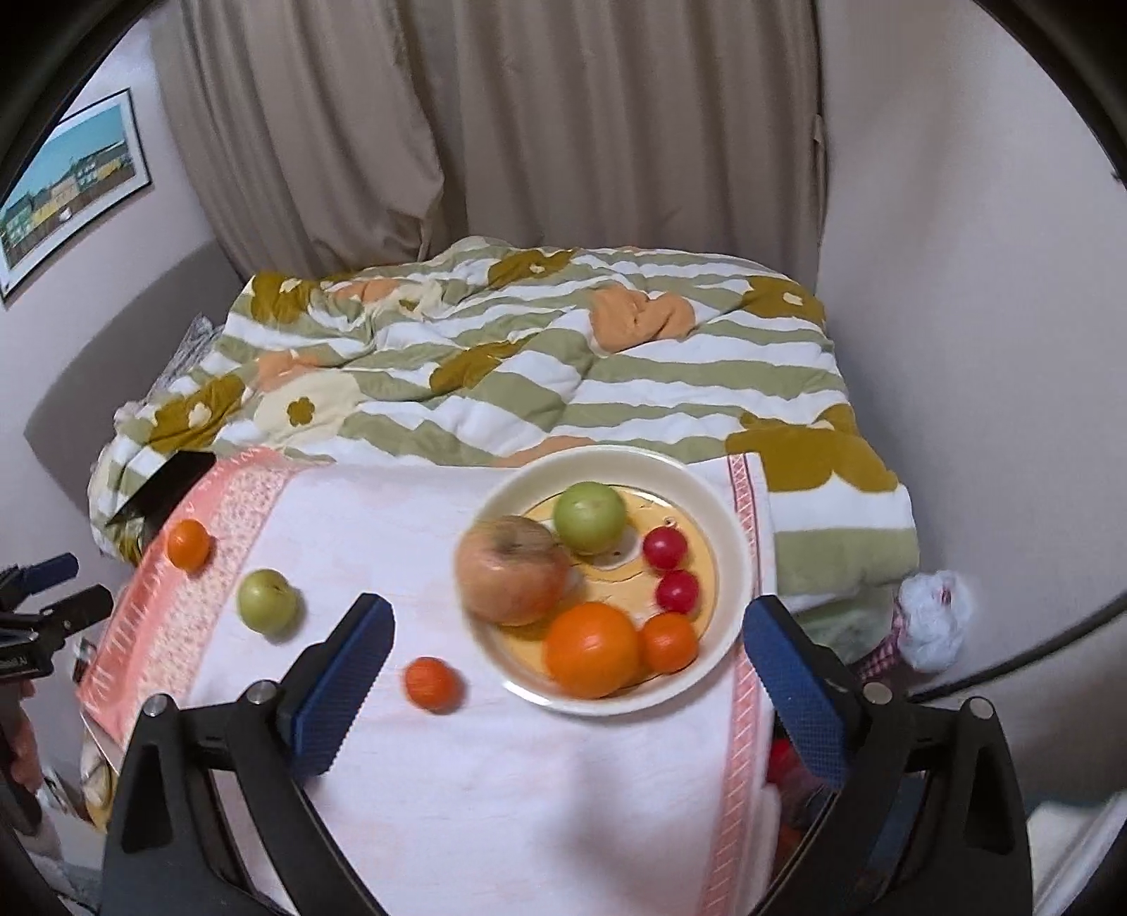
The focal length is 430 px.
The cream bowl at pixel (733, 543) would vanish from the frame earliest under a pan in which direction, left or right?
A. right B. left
B
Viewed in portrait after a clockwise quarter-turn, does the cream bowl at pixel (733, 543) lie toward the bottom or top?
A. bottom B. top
A
